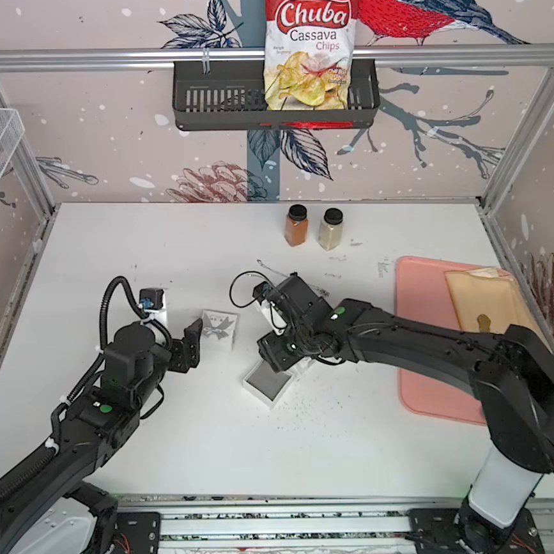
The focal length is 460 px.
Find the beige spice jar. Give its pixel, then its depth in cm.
(331, 228), 107.4 cm
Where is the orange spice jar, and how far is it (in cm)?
(296, 225), 108.0 cm
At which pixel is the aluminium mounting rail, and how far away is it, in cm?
(197, 536), 75.9 cm
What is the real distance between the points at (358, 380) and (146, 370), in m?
0.46
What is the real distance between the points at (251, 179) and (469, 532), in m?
0.86
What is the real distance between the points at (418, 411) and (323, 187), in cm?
60.8
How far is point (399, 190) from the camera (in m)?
1.25
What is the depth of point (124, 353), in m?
0.62
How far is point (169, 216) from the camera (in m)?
1.25
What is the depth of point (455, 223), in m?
1.20
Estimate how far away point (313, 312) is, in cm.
69.7
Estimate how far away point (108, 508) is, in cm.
66.1
